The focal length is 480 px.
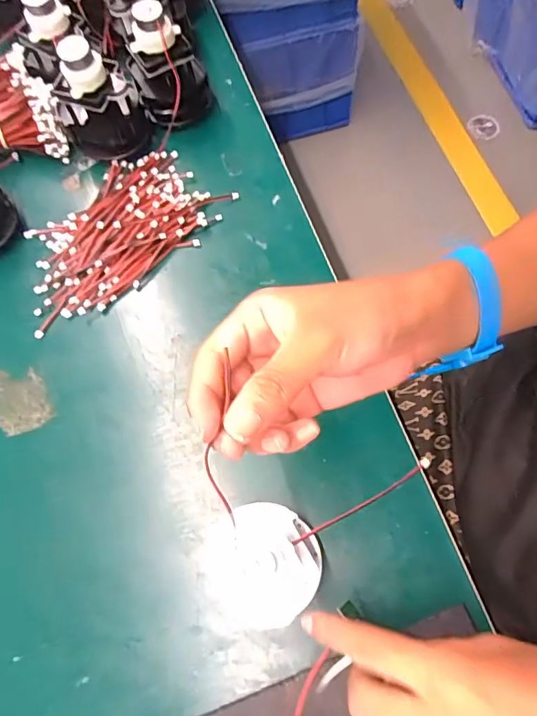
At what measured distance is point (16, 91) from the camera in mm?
469

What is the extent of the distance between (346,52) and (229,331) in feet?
4.28

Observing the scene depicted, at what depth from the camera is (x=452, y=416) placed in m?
0.40

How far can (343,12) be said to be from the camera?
1.20 metres

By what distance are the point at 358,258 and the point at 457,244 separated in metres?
0.34

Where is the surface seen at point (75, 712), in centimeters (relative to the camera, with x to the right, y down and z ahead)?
(-11.7, 22.2, 28.7)

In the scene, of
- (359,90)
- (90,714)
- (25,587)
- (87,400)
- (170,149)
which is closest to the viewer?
(90,714)

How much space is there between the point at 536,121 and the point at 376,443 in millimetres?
1443

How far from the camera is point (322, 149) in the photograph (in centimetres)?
151.7

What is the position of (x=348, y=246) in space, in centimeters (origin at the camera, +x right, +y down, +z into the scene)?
(27.3, -34.2, 155.1)

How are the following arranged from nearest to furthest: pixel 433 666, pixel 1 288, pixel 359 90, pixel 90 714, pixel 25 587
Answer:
pixel 433 666 < pixel 90 714 < pixel 25 587 < pixel 1 288 < pixel 359 90

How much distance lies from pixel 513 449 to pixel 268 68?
47.32 inches

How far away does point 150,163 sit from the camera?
460 mm

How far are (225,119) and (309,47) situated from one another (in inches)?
36.64

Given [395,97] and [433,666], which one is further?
[395,97]

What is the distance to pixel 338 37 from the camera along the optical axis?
48.95 inches

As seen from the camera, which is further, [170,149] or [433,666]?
[170,149]

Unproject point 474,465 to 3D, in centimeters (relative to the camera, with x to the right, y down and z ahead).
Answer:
(17.0, 8.9, 36.2)

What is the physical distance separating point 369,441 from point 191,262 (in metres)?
0.21

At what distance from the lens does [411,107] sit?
1510mm

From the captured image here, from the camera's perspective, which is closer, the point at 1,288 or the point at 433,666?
the point at 433,666

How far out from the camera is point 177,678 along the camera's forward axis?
0.29 m

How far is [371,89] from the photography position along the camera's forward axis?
1492 mm
